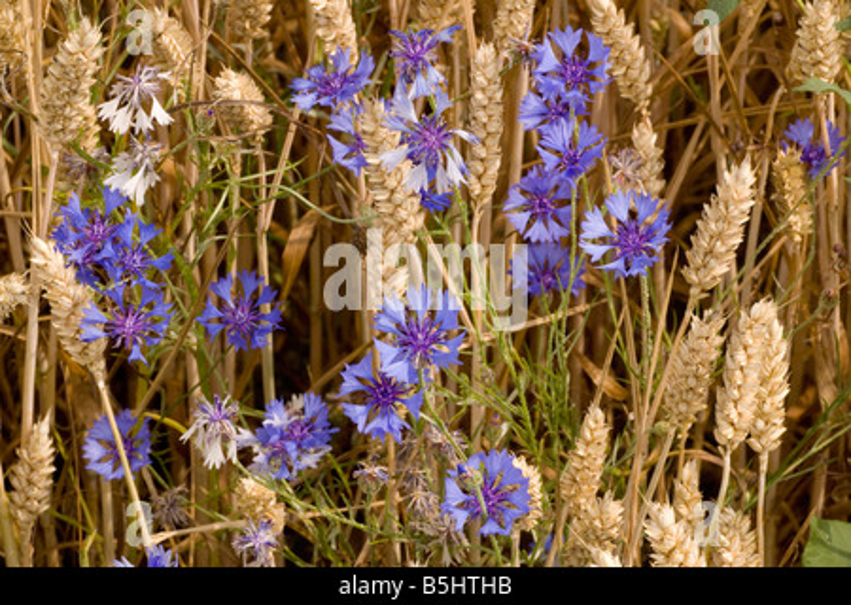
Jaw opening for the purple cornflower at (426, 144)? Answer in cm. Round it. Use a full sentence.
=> In reality, the purple cornflower at (426, 144) is 5 centimeters wide.
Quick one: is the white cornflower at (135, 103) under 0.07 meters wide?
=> yes
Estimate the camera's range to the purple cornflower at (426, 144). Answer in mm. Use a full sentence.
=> The purple cornflower at (426, 144) sits 769 millimeters from the camera.
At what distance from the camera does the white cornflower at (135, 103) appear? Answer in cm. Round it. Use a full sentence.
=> From the lens, the white cornflower at (135, 103) is about 83 centimeters away.
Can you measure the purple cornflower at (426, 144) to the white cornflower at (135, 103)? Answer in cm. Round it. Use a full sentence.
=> In the real scene, the purple cornflower at (426, 144) and the white cornflower at (135, 103) are separated by 15 centimeters, point to point.
